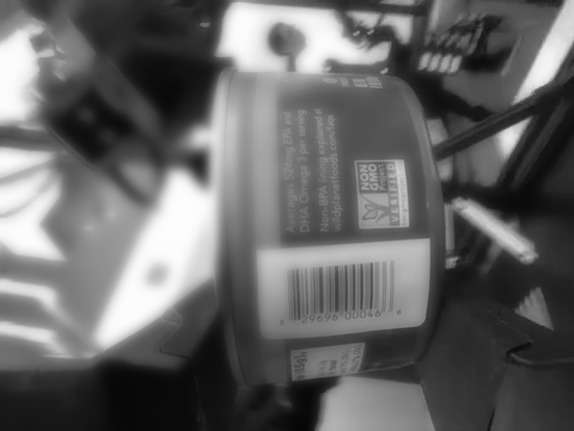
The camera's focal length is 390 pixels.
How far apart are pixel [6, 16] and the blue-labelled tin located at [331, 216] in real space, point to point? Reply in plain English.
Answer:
1788 millimeters
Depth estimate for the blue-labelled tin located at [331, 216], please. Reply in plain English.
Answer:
Somewhere near 76 millimeters.
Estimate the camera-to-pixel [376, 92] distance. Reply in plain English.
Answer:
88 millimeters from the camera.
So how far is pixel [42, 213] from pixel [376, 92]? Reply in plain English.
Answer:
Straight line: 2624 millimeters.
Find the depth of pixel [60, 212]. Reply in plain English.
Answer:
About 2325 millimeters from the camera.
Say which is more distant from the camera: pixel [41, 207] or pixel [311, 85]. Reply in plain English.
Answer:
Pixel [41, 207] is more distant.
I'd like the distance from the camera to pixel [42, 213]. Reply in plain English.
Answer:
Roughly 2278 millimeters from the viewpoint.
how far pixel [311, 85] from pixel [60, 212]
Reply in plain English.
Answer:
Roughly 2615 millimeters in a straight line.
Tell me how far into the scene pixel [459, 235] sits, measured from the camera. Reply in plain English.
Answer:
About 886 millimeters.
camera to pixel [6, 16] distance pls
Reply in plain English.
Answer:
Somewhere near 1378 millimeters.
